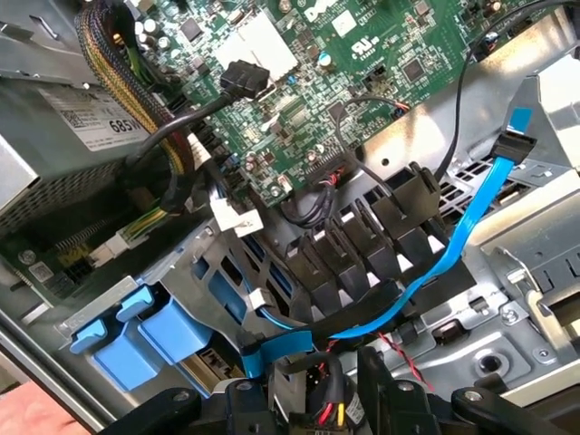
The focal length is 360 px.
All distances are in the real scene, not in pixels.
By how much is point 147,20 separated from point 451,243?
24.4 centimetres

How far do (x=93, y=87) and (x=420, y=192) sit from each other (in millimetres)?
200

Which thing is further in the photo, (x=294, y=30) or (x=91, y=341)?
(x=294, y=30)

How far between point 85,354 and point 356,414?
148mm

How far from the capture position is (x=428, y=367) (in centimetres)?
20.0

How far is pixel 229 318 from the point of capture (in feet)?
0.621

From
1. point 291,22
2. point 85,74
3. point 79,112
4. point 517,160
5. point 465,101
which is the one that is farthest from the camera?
point 465,101

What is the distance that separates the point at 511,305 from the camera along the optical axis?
196 millimetres

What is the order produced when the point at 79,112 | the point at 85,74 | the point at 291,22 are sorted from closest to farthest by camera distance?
the point at 79,112 < the point at 85,74 < the point at 291,22

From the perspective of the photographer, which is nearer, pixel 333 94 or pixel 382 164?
pixel 333 94

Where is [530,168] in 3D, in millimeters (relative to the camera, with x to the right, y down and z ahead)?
(146, -32, 213)

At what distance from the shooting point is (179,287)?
16.5 centimetres

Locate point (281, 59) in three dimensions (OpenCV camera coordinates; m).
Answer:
(-0.005, -0.111, 0.244)

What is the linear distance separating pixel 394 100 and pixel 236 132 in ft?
0.389

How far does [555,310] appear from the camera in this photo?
20.7 cm

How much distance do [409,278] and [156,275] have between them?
13.4cm

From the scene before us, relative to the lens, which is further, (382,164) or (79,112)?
(382,164)

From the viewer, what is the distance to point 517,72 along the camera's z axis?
25.9cm

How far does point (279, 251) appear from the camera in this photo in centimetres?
30.6

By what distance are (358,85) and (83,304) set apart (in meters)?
0.224

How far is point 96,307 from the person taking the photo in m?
0.163

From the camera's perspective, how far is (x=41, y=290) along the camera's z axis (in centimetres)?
17.5

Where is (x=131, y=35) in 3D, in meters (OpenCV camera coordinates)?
(-0.093, -0.109, 0.207)
